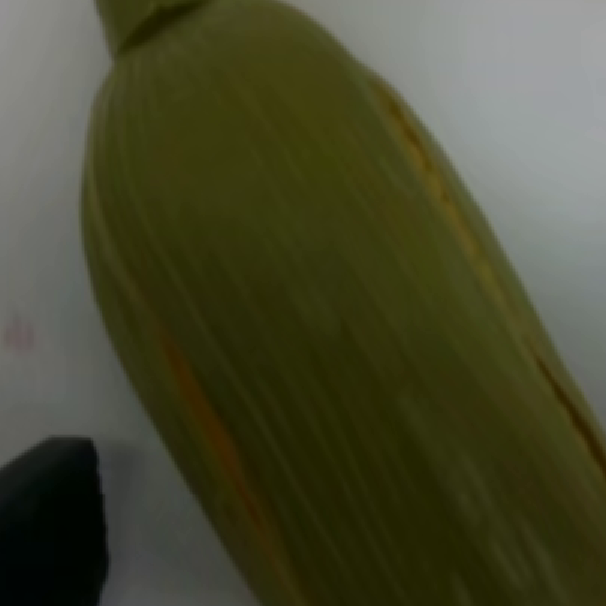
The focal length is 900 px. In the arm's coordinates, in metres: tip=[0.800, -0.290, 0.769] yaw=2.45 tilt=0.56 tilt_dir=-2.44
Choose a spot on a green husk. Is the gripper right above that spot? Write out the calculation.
Green husk: at (362, 398)
Where the gripper would land: (468, 515)
Offset right in the picture ~ -0.015 m
Offset up in the picture ~ 0.015 m
Picture right, in the arm's axes = (cos(yaw), sin(yaw)) = (cos(2.45), sin(2.45)) = (-0.770, 0.638)
Picture up, in the arm's axes = (-sin(yaw), cos(yaw)) = (-0.638, -0.770)
Move = offset right * picture right + offset up * picture up = -0.015 * (-0.770, 0.638) + 0.015 * (-0.638, -0.770) = (0.002, -0.021) m
Target = tip + move = (0.800, -0.290) + (0.002, -0.021) = (0.802, -0.311) m
Length of the move = sqrt(0.002**2 + (-0.021)**2) = 0.021 m
Lined up (within 0.02 m)? 0.021 >= 0.02, so no
